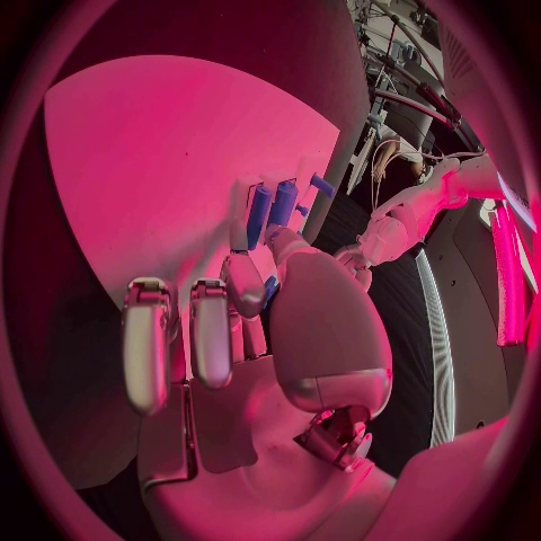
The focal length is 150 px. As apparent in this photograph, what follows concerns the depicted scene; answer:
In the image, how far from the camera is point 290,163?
16.5 cm

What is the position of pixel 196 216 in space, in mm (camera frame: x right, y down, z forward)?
(-51, -31, 101)

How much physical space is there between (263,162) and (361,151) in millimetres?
1682

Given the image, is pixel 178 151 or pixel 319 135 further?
pixel 319 135

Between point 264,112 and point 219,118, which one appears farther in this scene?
point 264,112

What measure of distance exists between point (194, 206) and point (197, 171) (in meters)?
0.020

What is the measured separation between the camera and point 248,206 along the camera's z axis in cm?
12.6

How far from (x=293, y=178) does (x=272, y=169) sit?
25 mm

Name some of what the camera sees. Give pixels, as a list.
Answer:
- blue block (271, 291)

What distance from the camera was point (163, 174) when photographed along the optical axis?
0.214ft

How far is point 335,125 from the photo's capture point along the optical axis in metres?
0.221

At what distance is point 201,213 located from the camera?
0.103m

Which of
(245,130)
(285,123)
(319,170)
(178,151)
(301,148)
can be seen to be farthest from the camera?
(319,170)

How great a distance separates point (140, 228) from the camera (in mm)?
67

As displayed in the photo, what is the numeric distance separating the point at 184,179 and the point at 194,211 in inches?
0.85

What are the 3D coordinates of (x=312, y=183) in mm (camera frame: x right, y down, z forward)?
(79, -119, 236)

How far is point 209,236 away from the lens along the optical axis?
122 millimetres

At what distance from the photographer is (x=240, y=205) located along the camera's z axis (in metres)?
0.126
